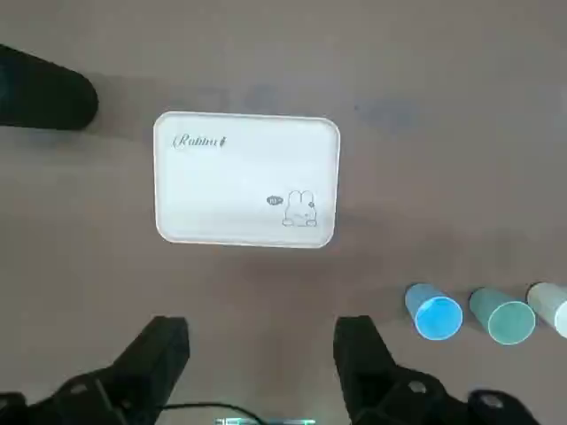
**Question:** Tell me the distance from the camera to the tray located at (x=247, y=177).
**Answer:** 58.5 centimetres

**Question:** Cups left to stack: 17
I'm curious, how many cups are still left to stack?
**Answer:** There are 17 cups left to stack.

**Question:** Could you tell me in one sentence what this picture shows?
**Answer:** A white tray with a rabbit drawing lies on a grey-brown surface, with three small cups to the lower right, a dark cylindrical object at the upper left and black robot parts along the bottom.

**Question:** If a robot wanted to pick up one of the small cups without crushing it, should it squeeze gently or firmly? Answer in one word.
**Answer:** Gently

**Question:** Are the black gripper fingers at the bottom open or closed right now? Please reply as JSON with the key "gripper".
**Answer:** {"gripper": "open"}

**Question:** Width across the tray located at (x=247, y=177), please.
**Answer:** 31.3 centimetres

